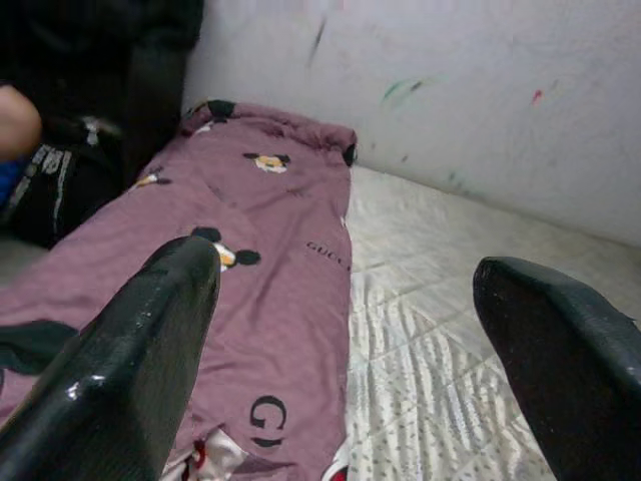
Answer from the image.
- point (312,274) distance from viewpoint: 72 centimetres
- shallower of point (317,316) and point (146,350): point (146,350)
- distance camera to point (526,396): 8 centimetres
